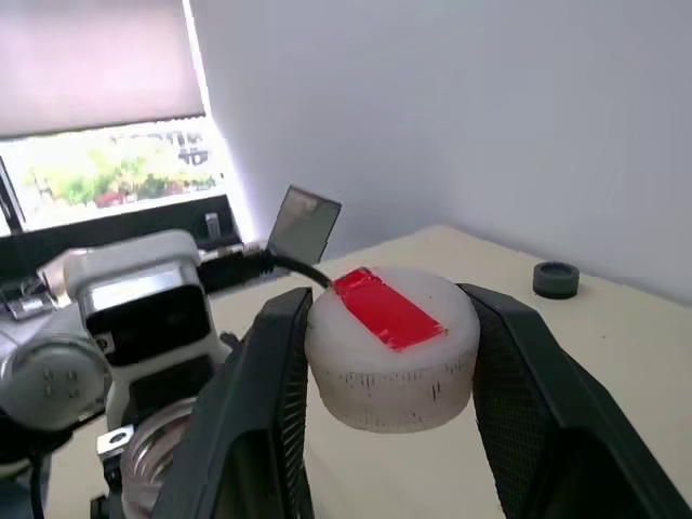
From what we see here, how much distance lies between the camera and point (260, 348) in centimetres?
7.2

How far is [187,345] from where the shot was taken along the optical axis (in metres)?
0.182

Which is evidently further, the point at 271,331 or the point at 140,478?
the point at 140,478

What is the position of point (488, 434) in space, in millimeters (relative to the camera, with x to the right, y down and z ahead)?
(28, 33, 81)

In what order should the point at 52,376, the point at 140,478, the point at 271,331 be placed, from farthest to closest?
the point at 52,376 > the point at 140,478 > the point at 271,331

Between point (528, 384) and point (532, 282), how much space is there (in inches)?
26.09

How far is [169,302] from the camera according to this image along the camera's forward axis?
161mm

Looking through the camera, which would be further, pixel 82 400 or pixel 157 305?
pixel 82 400

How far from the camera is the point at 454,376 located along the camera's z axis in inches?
3.03

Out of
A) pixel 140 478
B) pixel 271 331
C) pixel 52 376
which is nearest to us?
pixel 271 331

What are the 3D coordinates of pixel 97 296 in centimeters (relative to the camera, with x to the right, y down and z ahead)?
(-8.8, 1.3, 15.2)

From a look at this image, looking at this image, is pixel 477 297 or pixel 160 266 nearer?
pixel 477 297

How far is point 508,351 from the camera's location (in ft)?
0.236

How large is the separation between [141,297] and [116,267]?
18 mm

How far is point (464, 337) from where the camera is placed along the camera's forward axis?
3.11 inches

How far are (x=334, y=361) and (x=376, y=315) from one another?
13 millimetres

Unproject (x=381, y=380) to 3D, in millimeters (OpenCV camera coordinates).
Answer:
(7, 21, 75)

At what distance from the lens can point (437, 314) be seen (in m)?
0.084

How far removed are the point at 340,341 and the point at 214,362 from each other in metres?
0.133

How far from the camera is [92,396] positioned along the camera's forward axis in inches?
10.42

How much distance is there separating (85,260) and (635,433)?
17.3 cm

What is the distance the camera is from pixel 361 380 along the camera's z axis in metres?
0.076
